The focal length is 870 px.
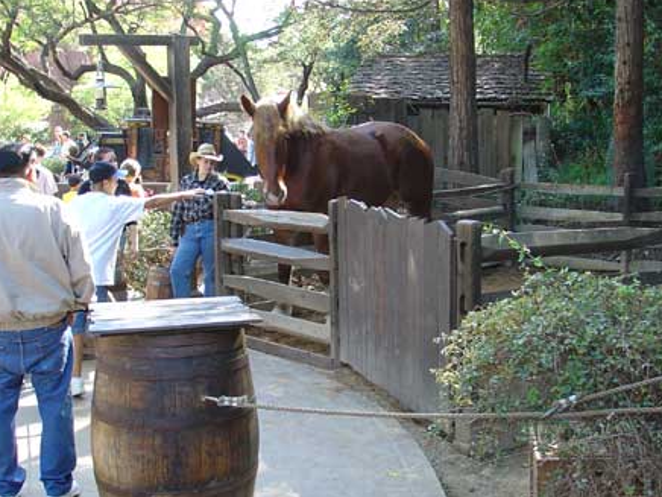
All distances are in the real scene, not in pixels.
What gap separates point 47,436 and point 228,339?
1.22m

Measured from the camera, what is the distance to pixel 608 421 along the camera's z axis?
11.0ft

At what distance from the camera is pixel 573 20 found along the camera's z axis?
18853mm

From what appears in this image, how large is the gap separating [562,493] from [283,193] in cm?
510

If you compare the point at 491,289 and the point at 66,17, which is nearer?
the point at 491,289

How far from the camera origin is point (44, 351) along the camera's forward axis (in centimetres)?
428

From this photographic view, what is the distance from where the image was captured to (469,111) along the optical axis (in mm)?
14795

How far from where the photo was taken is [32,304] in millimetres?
4174

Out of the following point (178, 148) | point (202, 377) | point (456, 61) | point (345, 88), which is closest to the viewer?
point (202, 377)

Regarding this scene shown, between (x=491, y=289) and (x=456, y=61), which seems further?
(x=456, y=61)

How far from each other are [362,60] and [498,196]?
10.9 meters

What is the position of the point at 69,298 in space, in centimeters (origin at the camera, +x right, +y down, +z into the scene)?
(-129, 25, 430)

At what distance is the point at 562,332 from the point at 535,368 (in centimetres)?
20

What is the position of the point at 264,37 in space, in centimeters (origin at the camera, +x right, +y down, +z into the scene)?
(-176, -562, 2312)

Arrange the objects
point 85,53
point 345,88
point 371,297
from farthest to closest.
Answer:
1. point 85,53
2. point 345,88
3. point 371,297

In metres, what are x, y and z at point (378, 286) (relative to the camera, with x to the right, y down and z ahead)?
(0.34, 0.27, 6.19)

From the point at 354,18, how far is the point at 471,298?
1425cm

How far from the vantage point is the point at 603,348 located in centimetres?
344

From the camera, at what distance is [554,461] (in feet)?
11.2

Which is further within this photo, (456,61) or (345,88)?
(345,88)

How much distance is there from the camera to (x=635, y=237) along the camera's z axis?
626 centimetres

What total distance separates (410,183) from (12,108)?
3450 centimetres

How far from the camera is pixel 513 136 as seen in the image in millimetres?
19875
